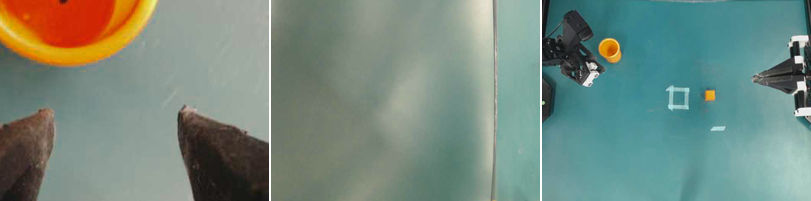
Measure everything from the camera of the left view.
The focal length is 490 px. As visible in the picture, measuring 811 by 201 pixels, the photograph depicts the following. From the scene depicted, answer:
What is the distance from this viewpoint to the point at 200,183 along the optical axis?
142 millimetres

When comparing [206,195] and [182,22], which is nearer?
[206,195]

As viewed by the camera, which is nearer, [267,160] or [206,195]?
[267,160]

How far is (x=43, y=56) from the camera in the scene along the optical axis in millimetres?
163

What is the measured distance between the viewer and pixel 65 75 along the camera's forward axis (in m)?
0.226

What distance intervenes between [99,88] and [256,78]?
79 millimetres

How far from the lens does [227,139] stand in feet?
0.420

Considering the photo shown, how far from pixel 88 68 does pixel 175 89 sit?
0.044 m

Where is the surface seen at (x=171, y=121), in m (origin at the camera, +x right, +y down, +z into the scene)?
(0.018, 0.010, 0.237)

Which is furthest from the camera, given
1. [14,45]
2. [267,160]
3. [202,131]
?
[14,45]

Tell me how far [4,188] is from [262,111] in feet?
0.533

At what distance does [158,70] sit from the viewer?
0.770 feet

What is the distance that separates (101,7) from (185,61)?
49 millimetres

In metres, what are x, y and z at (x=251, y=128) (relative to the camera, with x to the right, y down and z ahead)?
(0.058, 0.014, 0.245)

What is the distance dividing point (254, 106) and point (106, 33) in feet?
0.292

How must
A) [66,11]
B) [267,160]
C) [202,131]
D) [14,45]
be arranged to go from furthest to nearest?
[66,11]
[14,45]
[202,131]
[267,160]

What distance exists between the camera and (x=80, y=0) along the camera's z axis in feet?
0.722

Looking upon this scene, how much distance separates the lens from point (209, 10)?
0.238m

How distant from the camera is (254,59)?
244 mm

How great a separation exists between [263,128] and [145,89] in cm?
6.4

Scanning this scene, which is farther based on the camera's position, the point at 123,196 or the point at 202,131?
the point at 123,196

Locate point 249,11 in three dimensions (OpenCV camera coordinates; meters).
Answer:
(0.057, -0.044, 0.242)

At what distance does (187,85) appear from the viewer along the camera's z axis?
0.238 meters
